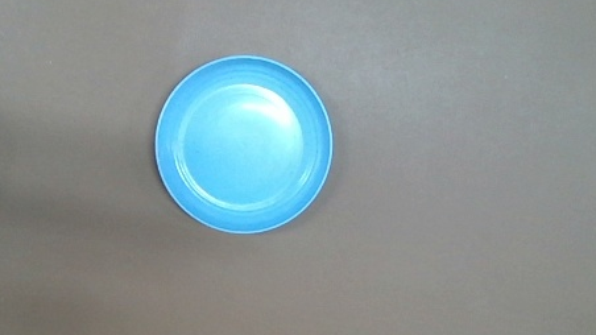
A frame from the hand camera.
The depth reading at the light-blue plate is 0.582 meters.
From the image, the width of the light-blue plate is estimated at 0.196 meters.
